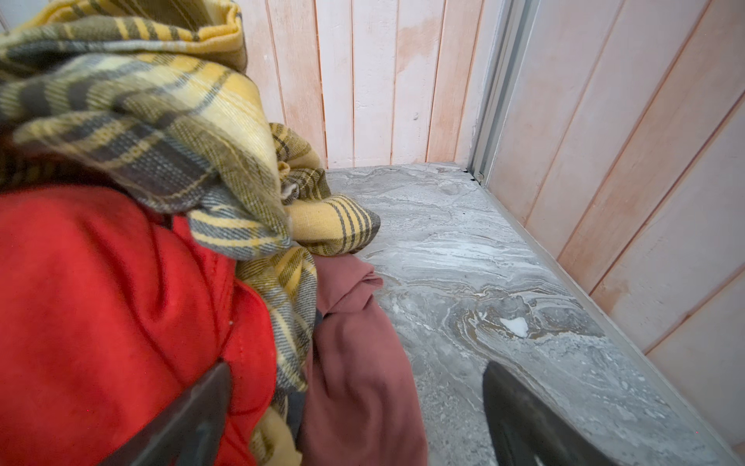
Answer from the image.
Prompt: If the image centre were the origin and the x-axis pointed right, would the plaid at (141,120)'s x value be negative or positive?
Response: negative

Prompt: If a perception system reported the plaid at (141,120)'s side relative to the gripper in the camera view with left and right swapped by a bug, which side would it report, left or right?
Response: right

